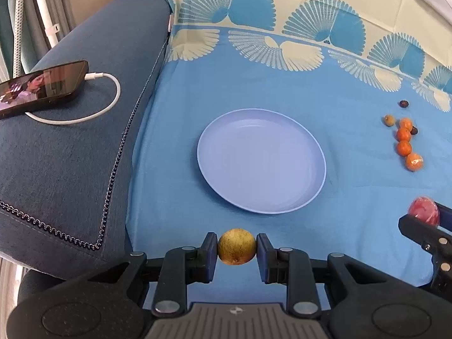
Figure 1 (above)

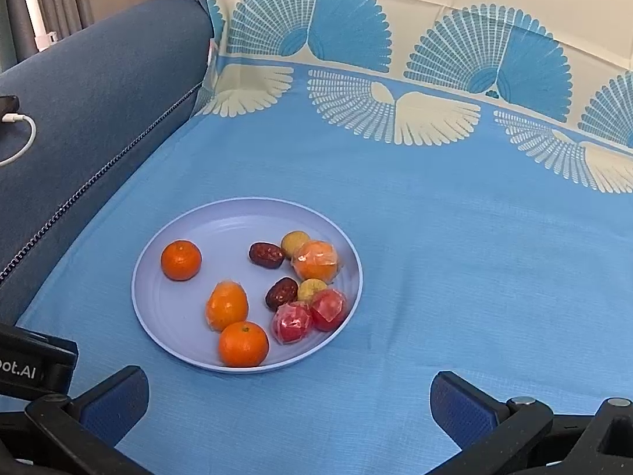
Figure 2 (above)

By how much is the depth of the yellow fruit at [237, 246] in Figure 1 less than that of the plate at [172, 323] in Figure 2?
0.229m.
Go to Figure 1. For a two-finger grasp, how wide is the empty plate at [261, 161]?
0.200m.
